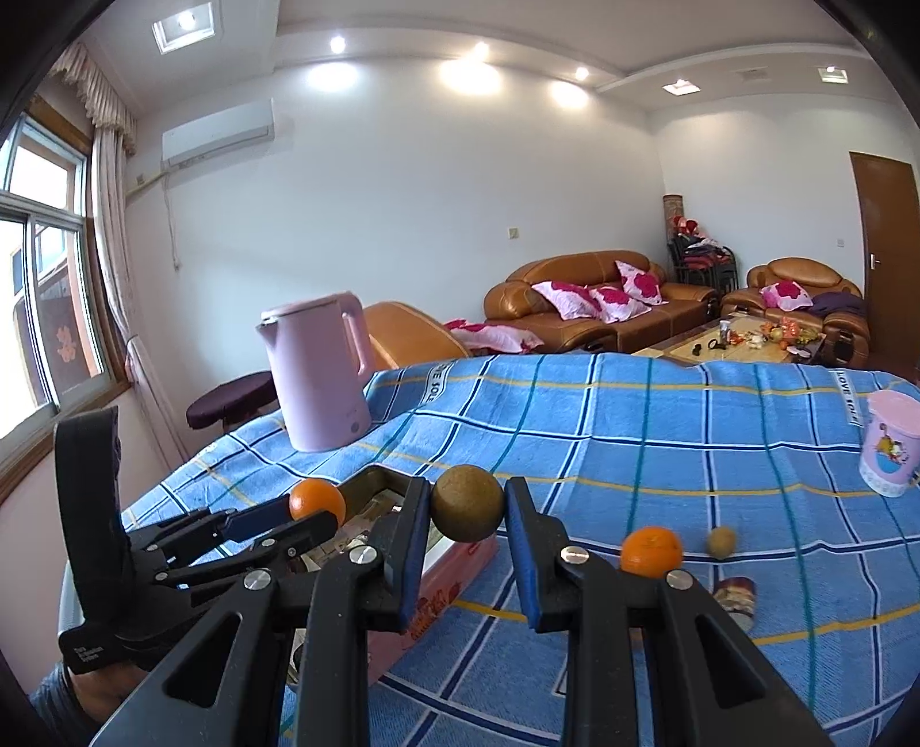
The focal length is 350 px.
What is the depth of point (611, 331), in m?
2.058
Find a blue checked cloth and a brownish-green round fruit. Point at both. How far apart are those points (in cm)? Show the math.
Blue checked cloth: pixel (618, 445), depth ≈ 36.2 cm
Brownish-green round fruit: pixel (467, 499), depth ≈ 10.8 cm
Gap across the image ≈ 17.1 cm
Depth gap = 36.2 - 10.8 = 25.4 cm
Distance = √(gap across the image² + depth gap²) = √(17.1² + 25.4²) = 30.6 cm
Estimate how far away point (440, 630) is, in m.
0.205
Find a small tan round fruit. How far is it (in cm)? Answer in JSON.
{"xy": [723, 538], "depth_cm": 19.4}
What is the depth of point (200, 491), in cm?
37.8
